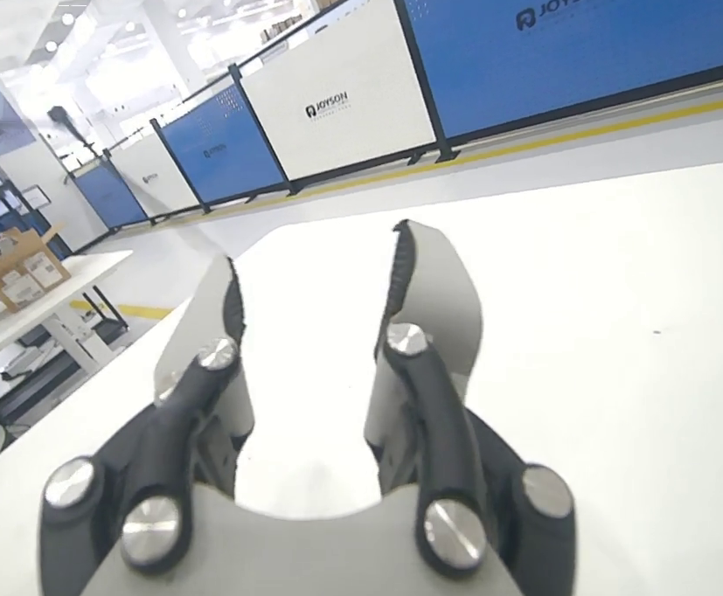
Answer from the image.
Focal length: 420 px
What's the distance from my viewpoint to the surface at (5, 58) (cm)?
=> Approximately 473.1cm.
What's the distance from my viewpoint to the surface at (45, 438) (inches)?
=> Looks like 16.4in.
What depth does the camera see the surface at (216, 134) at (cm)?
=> Close to 307.2cm.
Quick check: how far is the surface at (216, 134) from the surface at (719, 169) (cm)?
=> I'd say 336.3cm.
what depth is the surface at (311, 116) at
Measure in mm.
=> Close to 2612mm.
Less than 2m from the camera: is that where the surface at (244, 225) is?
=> nope
